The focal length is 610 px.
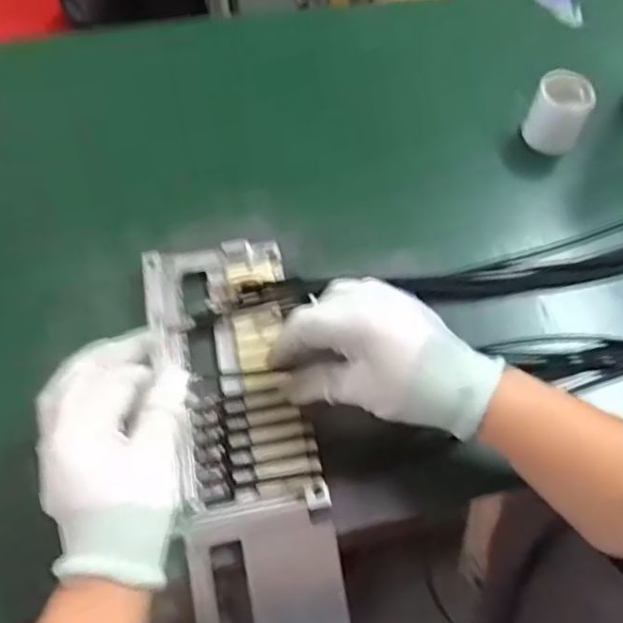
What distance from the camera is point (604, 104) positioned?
22.79 inches

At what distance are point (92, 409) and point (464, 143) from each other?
16.85 inches

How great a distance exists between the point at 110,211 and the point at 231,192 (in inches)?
5.40

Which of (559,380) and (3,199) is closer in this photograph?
(559,380)

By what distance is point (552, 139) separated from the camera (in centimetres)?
52.5

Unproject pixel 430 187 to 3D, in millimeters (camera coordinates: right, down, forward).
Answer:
(124, -128, 623)

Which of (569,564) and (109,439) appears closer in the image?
(109,439)

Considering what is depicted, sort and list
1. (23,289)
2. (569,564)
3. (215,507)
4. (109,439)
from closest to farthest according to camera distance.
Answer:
(109,439), (215,507), (569,564), (23,289)

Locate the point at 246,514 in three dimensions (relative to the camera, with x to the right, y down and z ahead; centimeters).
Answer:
(-3.9, 12.2, 36.6)

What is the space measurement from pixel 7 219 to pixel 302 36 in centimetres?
36.7

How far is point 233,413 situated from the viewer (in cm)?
40.6

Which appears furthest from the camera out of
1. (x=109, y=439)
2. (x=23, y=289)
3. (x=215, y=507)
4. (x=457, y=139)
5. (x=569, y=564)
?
(x=23, y=289)

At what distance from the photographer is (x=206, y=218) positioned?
726mm

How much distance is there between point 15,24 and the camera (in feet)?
3.676

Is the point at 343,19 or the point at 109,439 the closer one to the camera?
the point at 109,439

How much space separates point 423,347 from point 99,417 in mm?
182

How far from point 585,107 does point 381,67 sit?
8.63 inches

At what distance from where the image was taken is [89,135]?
2.249 ft

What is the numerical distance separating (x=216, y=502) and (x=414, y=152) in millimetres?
413

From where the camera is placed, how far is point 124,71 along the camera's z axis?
687 mm

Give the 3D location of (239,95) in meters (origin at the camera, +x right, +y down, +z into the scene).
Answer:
(-0.080, -0.244, 0.695)

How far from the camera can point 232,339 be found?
0.433 meters

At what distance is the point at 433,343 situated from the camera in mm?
351
